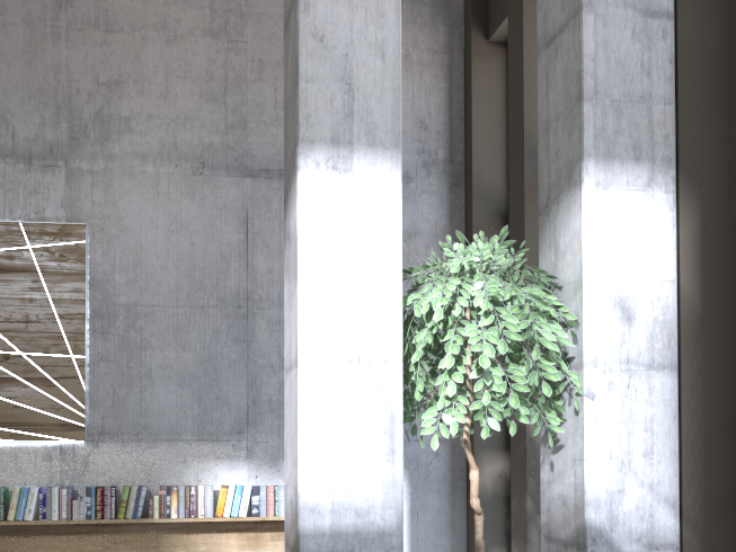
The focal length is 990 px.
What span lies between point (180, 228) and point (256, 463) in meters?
1.76

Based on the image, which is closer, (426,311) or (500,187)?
(426,311)

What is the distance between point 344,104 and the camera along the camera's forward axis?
12.9 ft

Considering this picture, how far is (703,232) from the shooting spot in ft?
13.5

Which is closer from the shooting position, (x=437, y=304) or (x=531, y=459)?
(x=437, y=304)

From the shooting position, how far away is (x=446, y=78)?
771 centimetres

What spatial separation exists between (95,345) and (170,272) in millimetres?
739

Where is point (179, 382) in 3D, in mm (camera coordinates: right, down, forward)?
(-1333, 752, 6955)

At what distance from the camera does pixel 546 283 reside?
4.25 meters

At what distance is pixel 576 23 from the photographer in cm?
421

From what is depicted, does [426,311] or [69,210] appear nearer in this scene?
[426,311]

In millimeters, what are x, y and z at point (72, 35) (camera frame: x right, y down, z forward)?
(-2067, -1660, 7220)

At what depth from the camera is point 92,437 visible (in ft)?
22.2

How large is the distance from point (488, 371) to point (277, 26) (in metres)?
4.49

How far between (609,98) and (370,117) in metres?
0.99

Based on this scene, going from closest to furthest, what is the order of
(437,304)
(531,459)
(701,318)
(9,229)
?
1. (437,304)
2. (701,318)
3. (531,459)
4. (9,229)

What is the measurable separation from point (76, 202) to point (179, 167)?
76 cm

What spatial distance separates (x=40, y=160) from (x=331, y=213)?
12.7ft

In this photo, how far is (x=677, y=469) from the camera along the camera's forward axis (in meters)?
3.94

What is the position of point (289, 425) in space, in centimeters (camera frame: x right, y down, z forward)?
(-32, 61, 398)

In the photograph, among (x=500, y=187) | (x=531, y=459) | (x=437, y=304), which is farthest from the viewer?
(x=500, y=187)

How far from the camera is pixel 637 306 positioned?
13.2 feet

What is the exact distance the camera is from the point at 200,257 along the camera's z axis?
23.4ft
